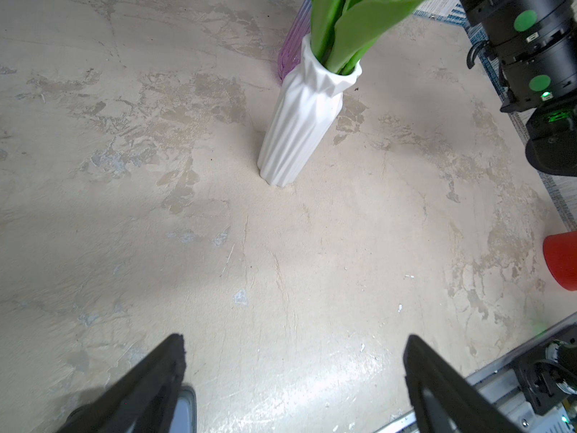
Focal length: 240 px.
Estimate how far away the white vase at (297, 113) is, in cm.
22.3
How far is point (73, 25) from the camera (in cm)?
32.4
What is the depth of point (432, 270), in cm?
38.7
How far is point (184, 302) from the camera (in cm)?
26.5
